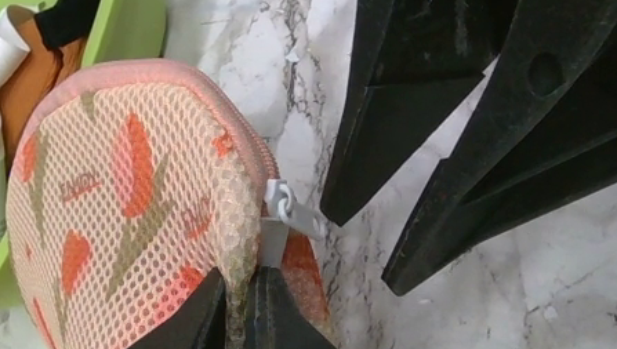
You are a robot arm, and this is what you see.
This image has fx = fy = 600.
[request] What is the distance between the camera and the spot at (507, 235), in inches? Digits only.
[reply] 11.0
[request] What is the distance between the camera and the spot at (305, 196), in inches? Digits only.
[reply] 12.6
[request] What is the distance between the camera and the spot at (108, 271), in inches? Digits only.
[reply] 6.6
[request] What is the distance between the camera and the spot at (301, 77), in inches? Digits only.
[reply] 13.6
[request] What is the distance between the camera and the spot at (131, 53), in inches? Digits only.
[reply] 13.3
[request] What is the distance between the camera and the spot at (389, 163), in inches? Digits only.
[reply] 7.8
